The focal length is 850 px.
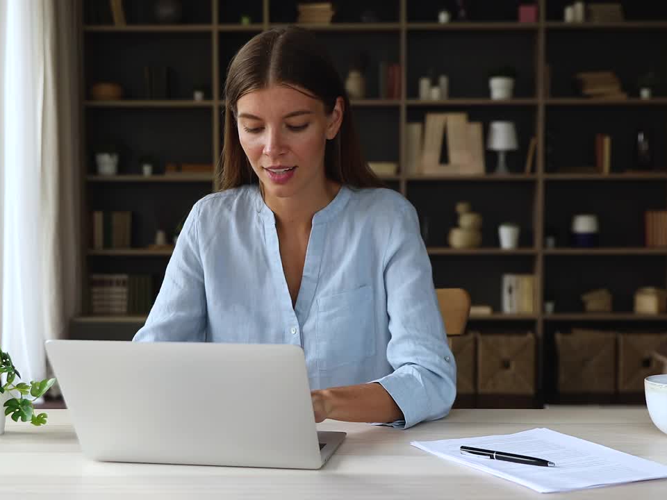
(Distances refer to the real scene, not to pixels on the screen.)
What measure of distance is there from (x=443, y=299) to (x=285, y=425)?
0.95 m

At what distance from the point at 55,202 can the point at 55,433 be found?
127 inches

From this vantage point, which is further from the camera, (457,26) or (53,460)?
(457,26)

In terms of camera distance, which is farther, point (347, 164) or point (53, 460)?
point (347, 164)

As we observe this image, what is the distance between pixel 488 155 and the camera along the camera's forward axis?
495 cm

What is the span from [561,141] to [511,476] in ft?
13.7

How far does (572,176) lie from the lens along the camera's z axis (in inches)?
184

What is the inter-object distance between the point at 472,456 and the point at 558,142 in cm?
408

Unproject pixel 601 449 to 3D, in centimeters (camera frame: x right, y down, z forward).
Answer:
(36, 27, 115)

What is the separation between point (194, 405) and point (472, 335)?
12.2 feet

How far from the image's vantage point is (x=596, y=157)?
4.80 metres

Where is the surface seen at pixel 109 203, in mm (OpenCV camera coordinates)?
(-1320, -276, 4997)

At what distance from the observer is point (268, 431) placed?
1.03m

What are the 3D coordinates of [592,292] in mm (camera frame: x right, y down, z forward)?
(1470, 239, 4880)

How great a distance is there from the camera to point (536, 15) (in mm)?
4697

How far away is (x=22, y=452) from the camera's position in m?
1.16

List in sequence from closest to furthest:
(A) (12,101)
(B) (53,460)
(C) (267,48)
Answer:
(B) (53,460), (C) (267,48), (A) (12,101)

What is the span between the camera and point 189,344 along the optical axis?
1.00m

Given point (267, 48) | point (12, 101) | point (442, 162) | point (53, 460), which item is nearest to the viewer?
point (53, 460)

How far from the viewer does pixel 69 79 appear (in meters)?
4.48

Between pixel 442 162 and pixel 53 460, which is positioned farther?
pixel 442 162

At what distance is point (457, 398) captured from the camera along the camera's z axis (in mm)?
4444

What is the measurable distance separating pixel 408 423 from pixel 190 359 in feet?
1.43
